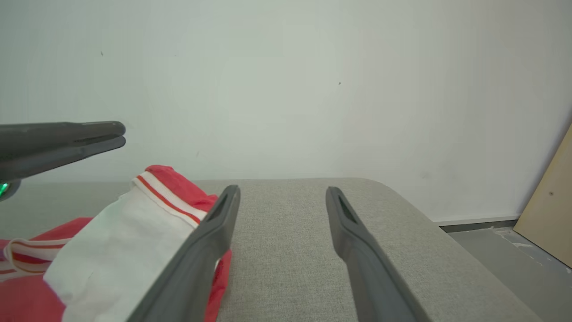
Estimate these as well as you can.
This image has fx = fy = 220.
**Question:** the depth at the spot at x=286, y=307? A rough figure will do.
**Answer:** Around 204 millimeters

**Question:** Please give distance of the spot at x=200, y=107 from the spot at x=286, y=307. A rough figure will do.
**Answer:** Around 476 millimeters

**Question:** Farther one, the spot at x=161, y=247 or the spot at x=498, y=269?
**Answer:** The spot at x=498, y=269

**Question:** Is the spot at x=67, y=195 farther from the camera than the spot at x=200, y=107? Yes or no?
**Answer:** No

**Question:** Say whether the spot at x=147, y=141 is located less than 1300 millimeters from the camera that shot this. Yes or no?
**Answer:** Yes

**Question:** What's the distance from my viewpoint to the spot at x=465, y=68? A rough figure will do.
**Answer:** Around 587 millimeters

